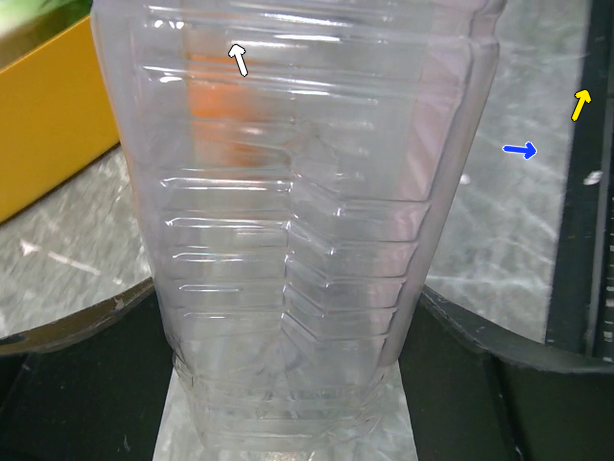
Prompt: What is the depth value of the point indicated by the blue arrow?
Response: About 30.3 cm.

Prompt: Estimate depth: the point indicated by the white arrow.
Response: About 6.8 cm.

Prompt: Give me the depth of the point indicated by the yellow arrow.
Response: About 32.6 cm.

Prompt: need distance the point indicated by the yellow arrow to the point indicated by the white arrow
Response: About 37.7 cm.

